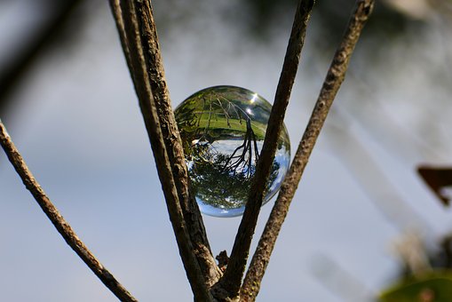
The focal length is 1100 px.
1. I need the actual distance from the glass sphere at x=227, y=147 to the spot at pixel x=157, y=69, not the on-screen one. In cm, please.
9.2
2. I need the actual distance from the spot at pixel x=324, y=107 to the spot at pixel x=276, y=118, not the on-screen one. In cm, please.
3.5
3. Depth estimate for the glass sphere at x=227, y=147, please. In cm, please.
67.0
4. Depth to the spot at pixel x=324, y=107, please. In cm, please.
59.2
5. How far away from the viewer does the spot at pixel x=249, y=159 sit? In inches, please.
25.9
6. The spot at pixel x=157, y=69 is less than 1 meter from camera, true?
yep
